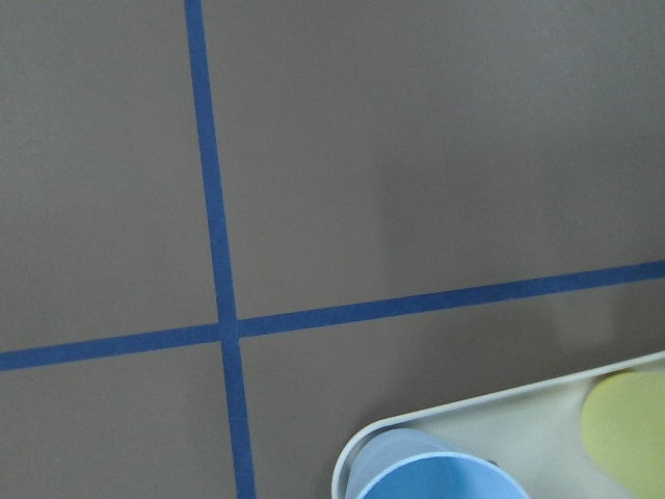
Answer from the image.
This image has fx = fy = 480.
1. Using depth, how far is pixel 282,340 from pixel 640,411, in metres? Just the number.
0.172
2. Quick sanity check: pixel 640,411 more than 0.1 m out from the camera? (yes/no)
yes
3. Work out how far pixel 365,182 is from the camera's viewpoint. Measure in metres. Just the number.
0.278
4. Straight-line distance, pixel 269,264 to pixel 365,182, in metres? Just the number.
0.072
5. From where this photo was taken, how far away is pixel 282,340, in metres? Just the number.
0.263
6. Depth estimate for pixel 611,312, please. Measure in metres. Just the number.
0.273
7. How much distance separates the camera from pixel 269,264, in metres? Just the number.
0.269
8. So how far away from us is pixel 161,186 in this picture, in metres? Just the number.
0.272
